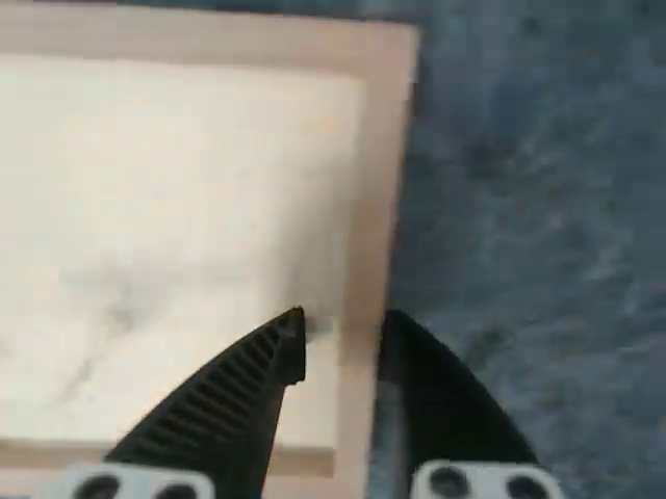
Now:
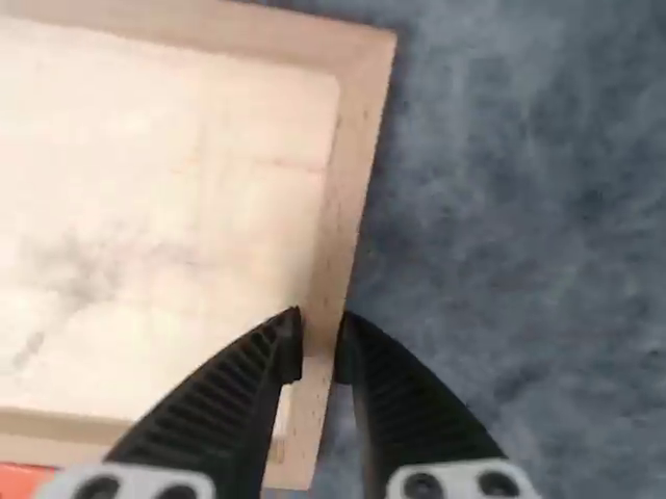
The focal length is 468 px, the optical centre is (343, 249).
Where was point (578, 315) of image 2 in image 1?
[521, 266]
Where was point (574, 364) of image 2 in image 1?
[539, 313]
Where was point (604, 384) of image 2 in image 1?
[577, 324]
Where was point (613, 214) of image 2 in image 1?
[513, 161]
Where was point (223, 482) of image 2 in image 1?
on the gripper
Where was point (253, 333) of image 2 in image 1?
on the gripper
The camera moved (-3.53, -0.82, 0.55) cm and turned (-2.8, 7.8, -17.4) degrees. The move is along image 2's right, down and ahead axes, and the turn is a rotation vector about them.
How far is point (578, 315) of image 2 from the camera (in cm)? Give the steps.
Match in image 1: (521, 266)
Lens distortion: small
With the camera's turn undone = (521, 266) rotated by (2.8, -7.8, 17.4) degrees = (443, 284)
Disparity in x = 443 - 578 = -135 px
Pixels from centre = 443 - 343 = 100 px
Depth = (focal length * move right - pixels from centre * move ahead) / disparity = (468 * (-3.53) - 100 * 0.55) / (-135) = (-1652.04 - 55) / (-135) = -1707.04 / (-135) = 12.6 cm
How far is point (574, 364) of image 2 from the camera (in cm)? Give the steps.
Match in image 1: (539, 313)
Lens distortion: small
With the camera's turn undone = (539, 313) rotated by (2.8, -7.8, 17.4) degrees = (445, 331)
Disparity in x = 445 - 574 = -129 px
Pixels from centre = 445 - 343 = 102 px
Depth = (focal length * move right - pixels from centre * move ahead) / disparity = (468 * (-3.53) - 102 * 0.55) / (-129) = (-1652.04 - 56.1) / (-129) = -1708.14 / (-129) = 13.2 cm
